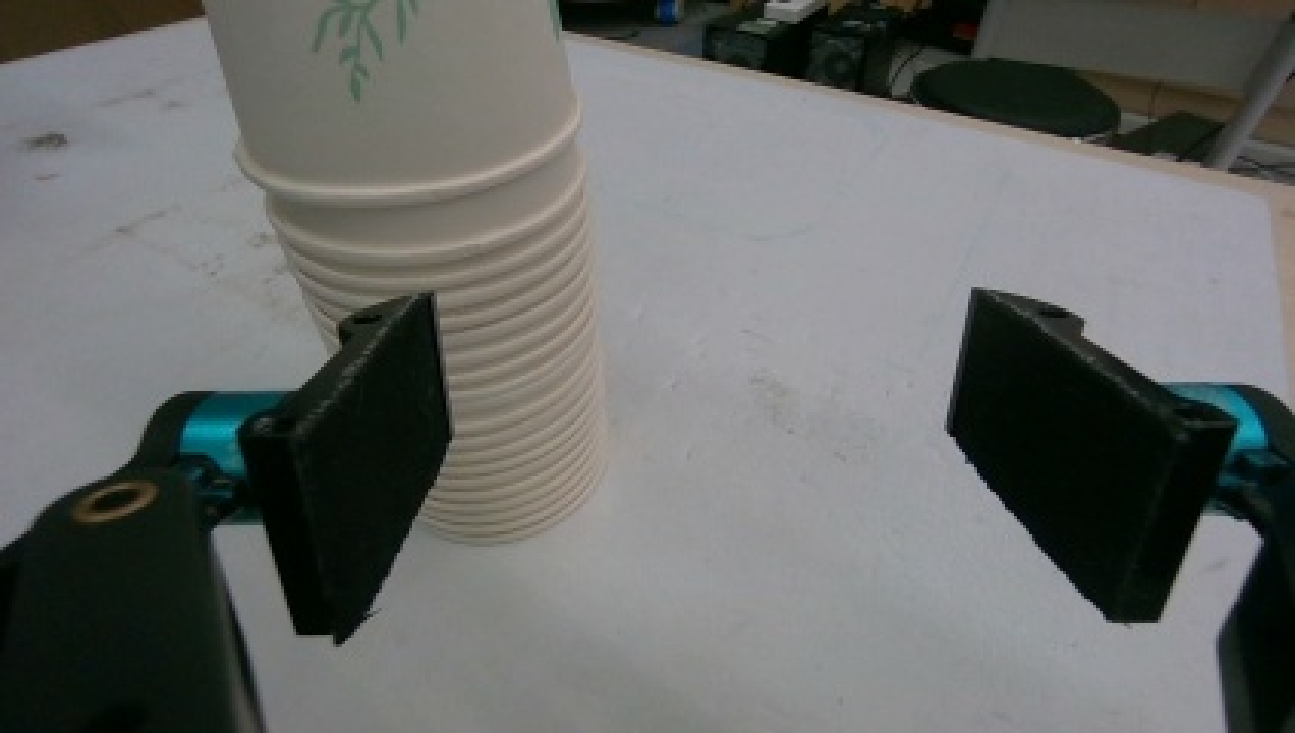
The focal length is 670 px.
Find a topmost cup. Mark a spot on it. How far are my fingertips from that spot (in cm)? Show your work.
Where the fingertips would meet: pixel (699, 416), depth ≈ 11.2 cm
Topmost cup: pixel (407, 102), depth ≈ 11.7 cm
Ahead = object depth - fingertip depth = 11.7 - 11.2 = 0.5 cm
Right of the fingertips ≈ -5.1 cm
Down from the fingertips ≈ -5.5 cm
Distance = sqrt(ahead^2 + right^2 + down^2) = sqrt(0.5^2 + (-5.1)^2 + (-5.5)^2) = 7.5 cm
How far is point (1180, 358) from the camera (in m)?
0.254
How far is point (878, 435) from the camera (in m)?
0.225
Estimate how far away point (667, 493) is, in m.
0.207
